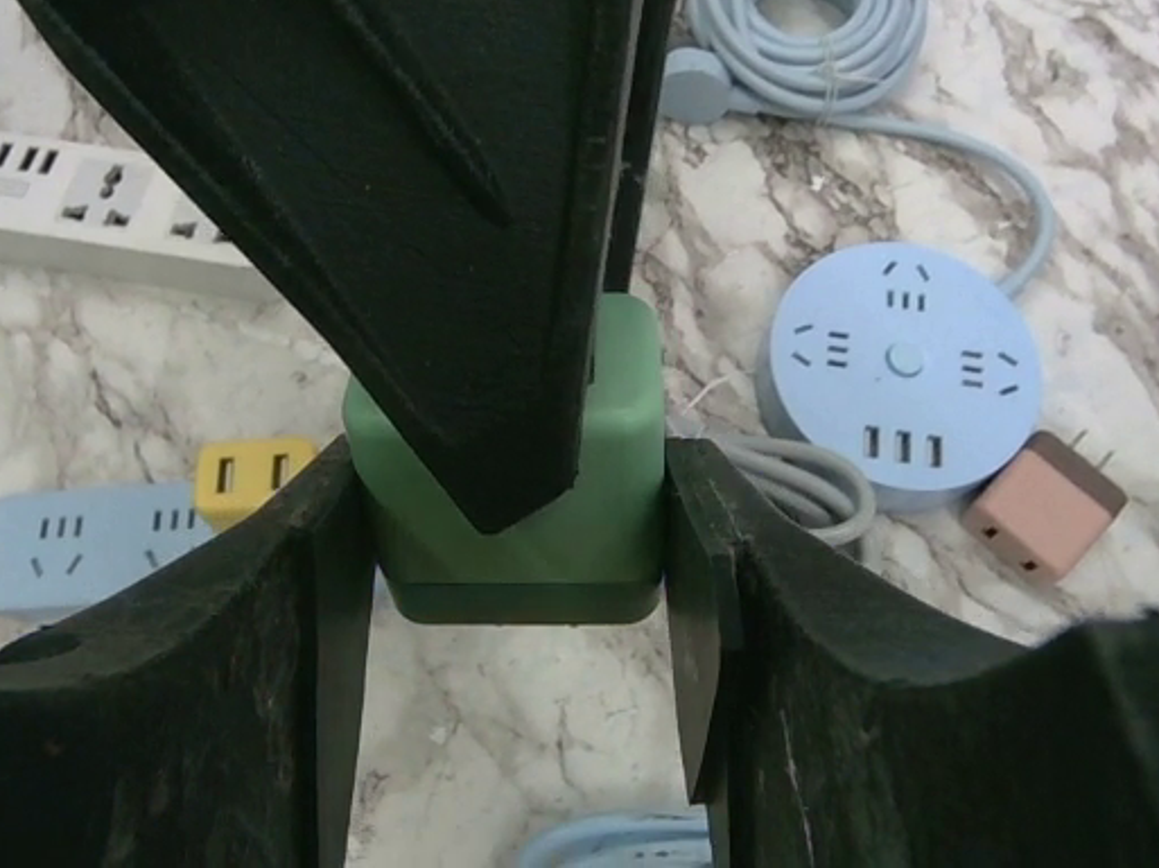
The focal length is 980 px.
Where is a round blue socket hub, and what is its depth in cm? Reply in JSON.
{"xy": [900, 380], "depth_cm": 38.5}
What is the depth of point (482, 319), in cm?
10.4
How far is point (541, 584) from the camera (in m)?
0.131
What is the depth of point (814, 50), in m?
0.446
